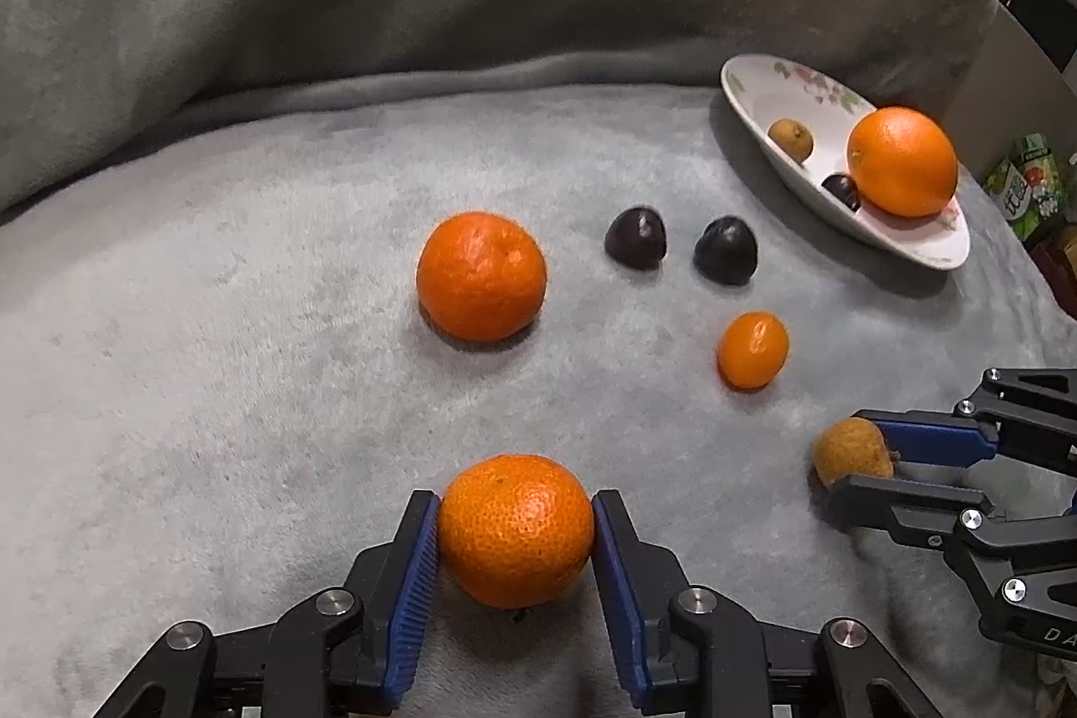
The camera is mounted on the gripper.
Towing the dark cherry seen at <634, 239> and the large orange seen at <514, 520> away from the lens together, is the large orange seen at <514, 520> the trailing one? Yes
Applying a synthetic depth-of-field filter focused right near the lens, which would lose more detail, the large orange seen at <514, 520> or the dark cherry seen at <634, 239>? The dark cherry
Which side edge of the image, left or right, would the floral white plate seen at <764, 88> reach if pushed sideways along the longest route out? Left
